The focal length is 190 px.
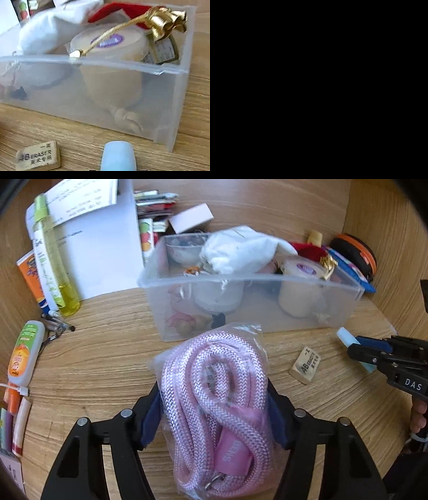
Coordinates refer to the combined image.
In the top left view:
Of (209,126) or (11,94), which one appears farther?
(11,94)

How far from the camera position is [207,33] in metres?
0.317

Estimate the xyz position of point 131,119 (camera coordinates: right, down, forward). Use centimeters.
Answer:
(2.0, 2.6, 14.1)

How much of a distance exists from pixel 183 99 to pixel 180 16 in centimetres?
7.9

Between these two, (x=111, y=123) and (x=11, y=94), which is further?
(x=11, y=94)

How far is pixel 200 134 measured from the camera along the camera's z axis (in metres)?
0.148

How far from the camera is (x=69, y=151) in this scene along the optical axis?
0.510 ft

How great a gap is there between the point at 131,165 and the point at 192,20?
14.2 cm

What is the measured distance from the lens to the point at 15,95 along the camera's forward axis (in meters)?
0.199

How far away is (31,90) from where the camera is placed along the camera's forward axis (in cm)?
17.7

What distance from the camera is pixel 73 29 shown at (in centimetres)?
18.8

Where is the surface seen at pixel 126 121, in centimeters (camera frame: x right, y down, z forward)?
(1.7, 2.9, 14.6)

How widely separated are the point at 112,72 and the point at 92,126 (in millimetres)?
76

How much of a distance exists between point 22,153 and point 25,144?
0.076ft

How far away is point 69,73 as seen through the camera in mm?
134

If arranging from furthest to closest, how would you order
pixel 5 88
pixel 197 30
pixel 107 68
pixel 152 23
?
pixel 197 30
pixel 5 88
pixel 152 23
pixel 107 68

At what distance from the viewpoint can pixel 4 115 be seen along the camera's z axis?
0.701 feet

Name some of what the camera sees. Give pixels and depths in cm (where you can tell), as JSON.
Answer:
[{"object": "round cream container", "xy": [113, 50], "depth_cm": 14.7}, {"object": "clear plastic box", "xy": [174, 99]}, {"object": "gold ribbon", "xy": [165, 19], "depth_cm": 13.5}, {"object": "beige eraser", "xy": [39, 162], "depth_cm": 13.8}, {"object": "white cloth pouch", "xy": [46, 35], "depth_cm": 18.7}]
